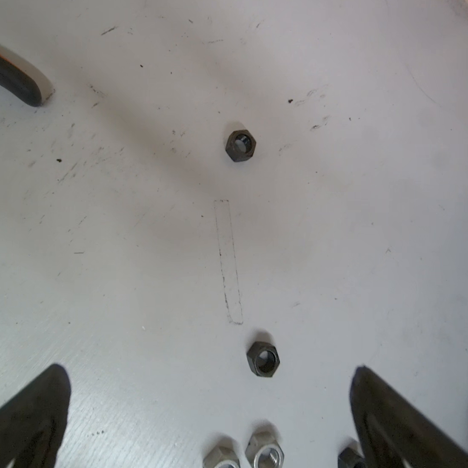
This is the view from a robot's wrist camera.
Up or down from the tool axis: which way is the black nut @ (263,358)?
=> Down.
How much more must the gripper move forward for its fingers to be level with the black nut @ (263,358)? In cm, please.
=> 8.8 centimetres.
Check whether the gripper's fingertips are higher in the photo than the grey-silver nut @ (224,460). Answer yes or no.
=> Yes.
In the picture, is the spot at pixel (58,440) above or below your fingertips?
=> Below.
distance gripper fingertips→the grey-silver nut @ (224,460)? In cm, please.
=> 14.0 centimetres.
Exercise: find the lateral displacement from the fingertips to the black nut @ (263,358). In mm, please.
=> Right by 42 millimetres.
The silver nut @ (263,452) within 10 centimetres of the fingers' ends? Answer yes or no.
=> No.
